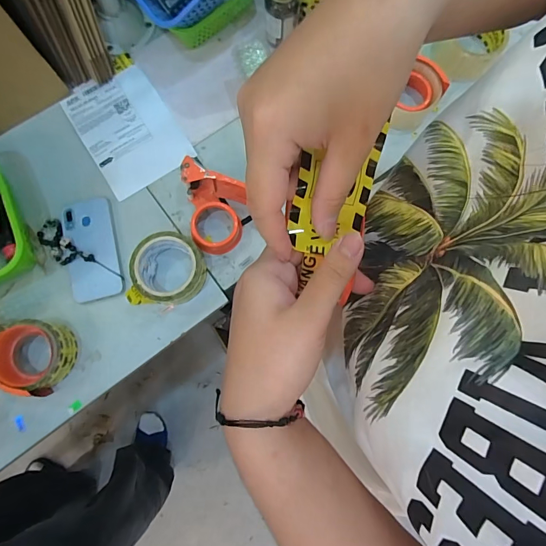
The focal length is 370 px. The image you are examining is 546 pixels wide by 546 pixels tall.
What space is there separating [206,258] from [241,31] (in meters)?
0.40

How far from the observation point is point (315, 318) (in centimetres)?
19.9

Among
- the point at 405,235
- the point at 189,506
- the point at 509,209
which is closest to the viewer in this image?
the point at 509,209

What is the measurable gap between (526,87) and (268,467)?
24.7cm

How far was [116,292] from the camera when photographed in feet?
1.80

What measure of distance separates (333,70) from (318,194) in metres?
0.07

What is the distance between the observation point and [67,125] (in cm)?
60.8

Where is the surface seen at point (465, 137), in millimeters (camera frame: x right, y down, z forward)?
(115, -81, 221)

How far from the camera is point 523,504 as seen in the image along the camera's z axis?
0.13 m

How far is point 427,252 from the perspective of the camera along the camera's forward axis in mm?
215

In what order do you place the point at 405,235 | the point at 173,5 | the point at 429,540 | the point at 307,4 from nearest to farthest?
the point at 429,540 < the point at 405,235 < the point at 173,5 < the point at 307,4

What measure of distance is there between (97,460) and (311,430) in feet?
3.97

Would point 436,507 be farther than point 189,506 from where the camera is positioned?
No

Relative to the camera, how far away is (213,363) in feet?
4.14

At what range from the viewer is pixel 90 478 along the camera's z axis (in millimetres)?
1127

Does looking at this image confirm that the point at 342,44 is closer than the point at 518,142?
Yes

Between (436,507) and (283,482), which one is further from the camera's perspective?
(283,482)

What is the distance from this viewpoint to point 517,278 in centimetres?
15.7

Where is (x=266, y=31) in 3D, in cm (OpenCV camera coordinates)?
(-1.0, -40.4, 61.9)

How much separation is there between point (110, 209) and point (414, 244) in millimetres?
499

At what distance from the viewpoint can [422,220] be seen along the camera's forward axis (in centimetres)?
23.5

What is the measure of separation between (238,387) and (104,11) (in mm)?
675

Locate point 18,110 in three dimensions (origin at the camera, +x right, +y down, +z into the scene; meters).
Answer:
(-0.413, -0.264, 0.600)
